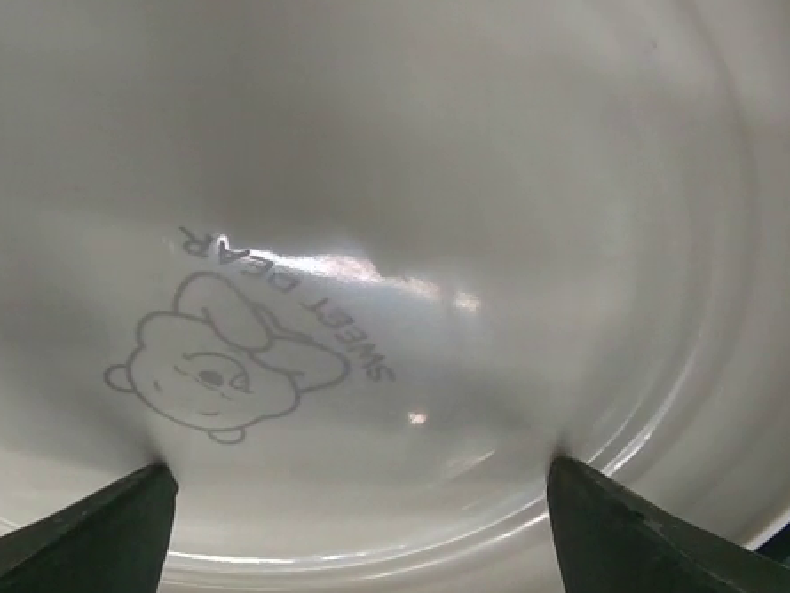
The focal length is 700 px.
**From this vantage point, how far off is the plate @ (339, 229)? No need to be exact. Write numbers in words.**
Eleven centimetres.

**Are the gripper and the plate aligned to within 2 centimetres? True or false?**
False.

